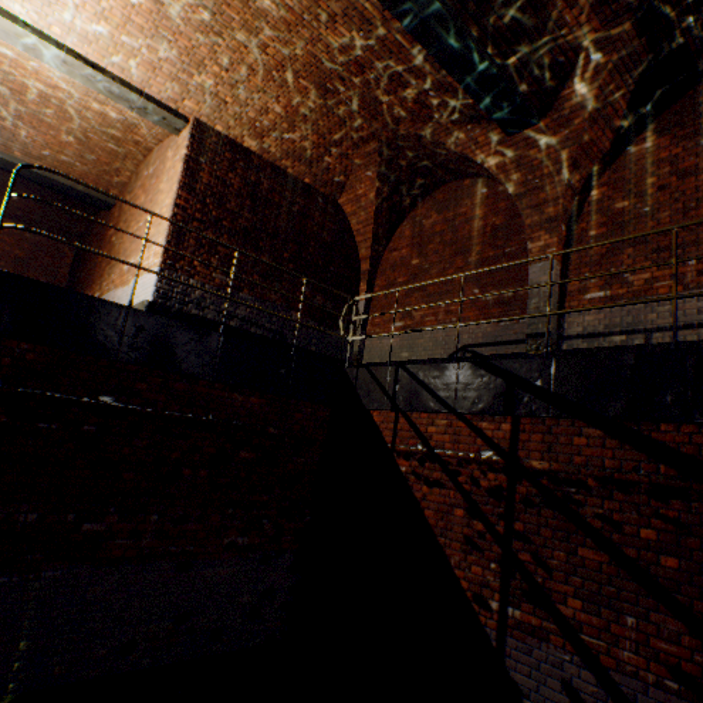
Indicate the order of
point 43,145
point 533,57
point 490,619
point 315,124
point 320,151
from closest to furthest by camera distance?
point 490,619, point 533,57, point 315,124, point 320,151, point 43,145

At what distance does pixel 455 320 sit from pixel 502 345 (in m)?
1.25

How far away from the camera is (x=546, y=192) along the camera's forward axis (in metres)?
7.92

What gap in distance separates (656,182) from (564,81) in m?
2.08

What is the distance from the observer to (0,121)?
10041 millimetres

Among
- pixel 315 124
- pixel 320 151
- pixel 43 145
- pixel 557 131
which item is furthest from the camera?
pixel 43 145

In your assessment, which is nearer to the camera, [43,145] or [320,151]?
[320,151]

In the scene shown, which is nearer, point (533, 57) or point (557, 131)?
point (533, 57)

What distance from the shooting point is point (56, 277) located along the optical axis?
15596 mm

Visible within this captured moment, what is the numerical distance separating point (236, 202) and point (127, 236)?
3.16 meters

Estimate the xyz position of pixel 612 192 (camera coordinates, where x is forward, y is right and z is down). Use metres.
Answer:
(7.50, 4.26, -2.59)

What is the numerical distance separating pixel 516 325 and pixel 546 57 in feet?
13.4

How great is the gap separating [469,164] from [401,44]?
296 cm

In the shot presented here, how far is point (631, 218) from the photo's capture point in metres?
7.18

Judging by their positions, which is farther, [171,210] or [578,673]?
[171,210]

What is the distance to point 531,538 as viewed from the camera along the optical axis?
491 cm

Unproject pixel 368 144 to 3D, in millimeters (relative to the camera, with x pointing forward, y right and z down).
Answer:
(9346, 345, -4234)

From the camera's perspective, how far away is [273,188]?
9.85 metres

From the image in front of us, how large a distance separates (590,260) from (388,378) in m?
3.87

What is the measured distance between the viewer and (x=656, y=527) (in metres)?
4.13

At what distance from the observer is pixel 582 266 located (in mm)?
7564

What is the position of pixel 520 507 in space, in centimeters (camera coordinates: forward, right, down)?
(508, 189, 175)

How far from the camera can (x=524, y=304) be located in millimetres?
8173
